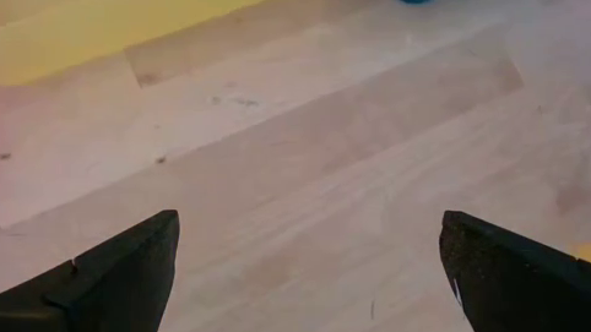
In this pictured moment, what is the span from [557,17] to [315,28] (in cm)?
19.6

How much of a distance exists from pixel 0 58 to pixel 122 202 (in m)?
0.095

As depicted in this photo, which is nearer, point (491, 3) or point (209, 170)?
point (209, 170)

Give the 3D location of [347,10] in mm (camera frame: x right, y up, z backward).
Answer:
(36, 107, -273)

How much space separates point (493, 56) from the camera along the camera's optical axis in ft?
0.967

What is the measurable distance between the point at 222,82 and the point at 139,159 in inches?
2.72

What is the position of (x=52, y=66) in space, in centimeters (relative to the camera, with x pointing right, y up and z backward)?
(-13.8, 5.6, -21.4)

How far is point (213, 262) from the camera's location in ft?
0.746

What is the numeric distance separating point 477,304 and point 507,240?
0.017m

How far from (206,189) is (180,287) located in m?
0.057

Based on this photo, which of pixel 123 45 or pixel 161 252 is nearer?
pixel 161 252

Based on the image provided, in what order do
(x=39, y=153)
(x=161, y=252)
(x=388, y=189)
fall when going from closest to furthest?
(x=161, y=252)
(x=39, y=153)
(x=388, y=189)

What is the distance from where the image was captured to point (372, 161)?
0.260 metres

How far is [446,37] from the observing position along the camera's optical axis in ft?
0.946

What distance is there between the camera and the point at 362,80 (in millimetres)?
267

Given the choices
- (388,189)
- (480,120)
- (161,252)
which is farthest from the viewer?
(480,120)

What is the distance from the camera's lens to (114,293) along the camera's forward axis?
2.78 inches

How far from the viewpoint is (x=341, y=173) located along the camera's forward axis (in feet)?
0.833

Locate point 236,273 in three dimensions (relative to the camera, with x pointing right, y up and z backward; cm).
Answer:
(-3.5, -6.2, -22.9)

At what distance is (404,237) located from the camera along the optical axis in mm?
257

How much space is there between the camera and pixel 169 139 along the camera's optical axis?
232 mm

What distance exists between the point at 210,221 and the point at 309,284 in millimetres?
70

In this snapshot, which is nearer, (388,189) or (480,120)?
(388,189)
